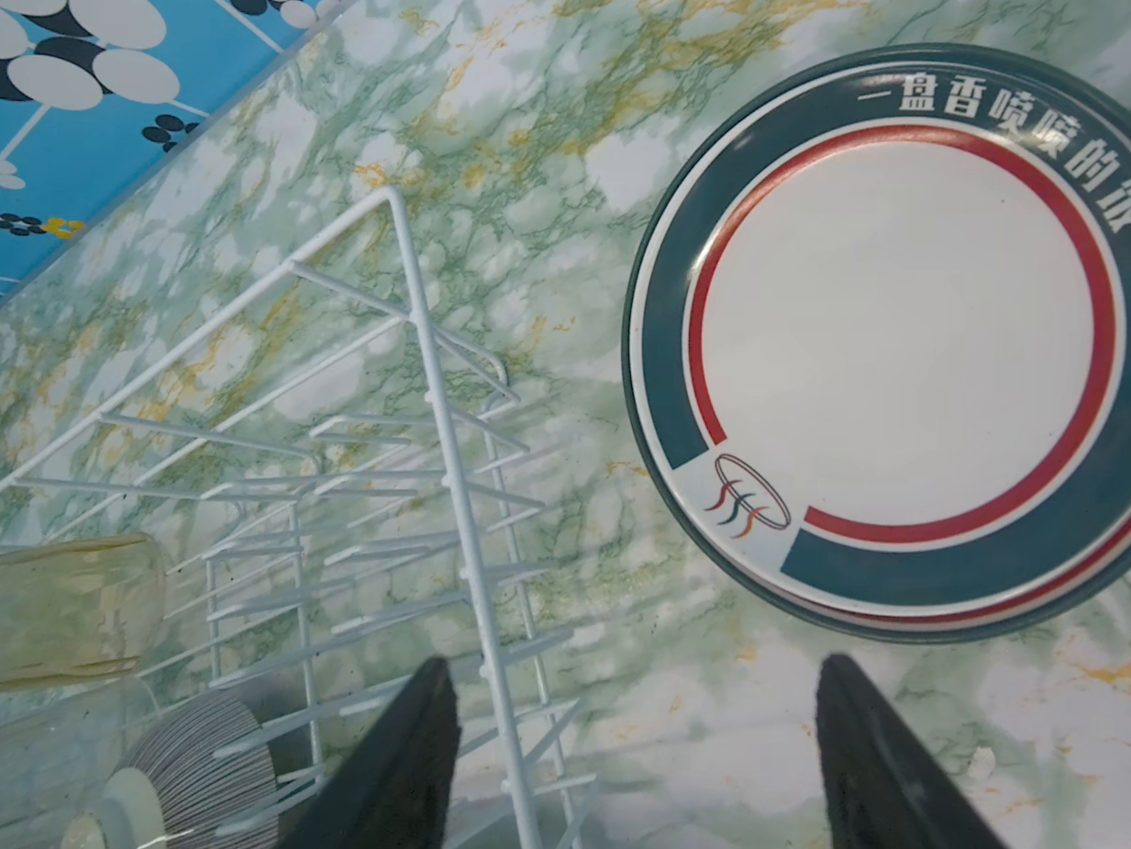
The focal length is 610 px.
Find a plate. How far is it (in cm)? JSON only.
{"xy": [928, 340], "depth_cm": 22.4}
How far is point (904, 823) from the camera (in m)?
0.065
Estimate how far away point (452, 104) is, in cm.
37.5
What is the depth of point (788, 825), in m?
0.229
